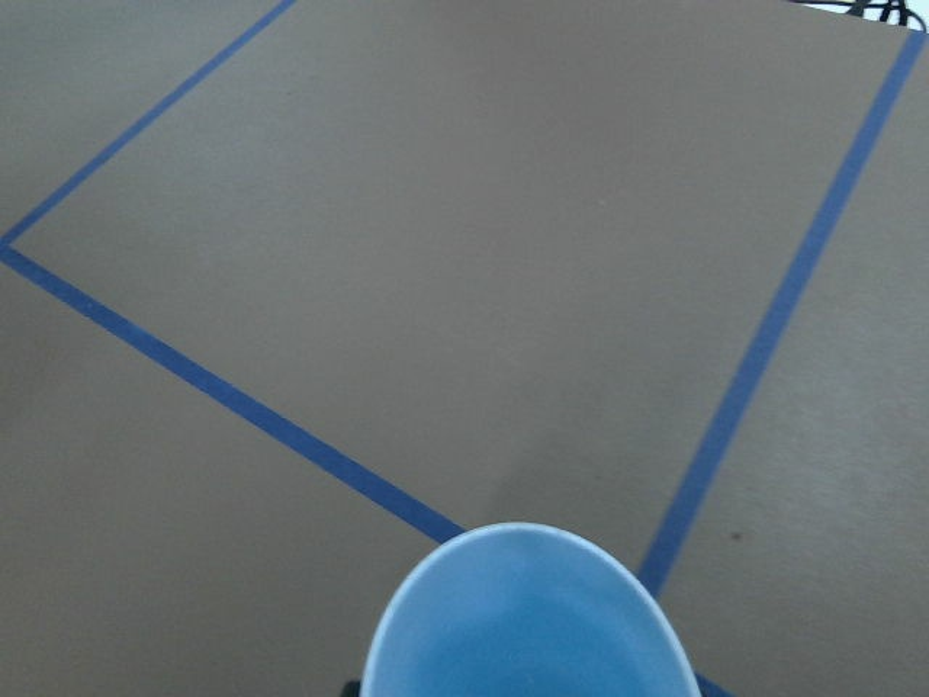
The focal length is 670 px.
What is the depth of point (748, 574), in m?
0.243
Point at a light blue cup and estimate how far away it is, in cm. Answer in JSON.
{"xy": [517, 610], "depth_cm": 16.3}
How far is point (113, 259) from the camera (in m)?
0.366
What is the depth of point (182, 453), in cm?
29.7
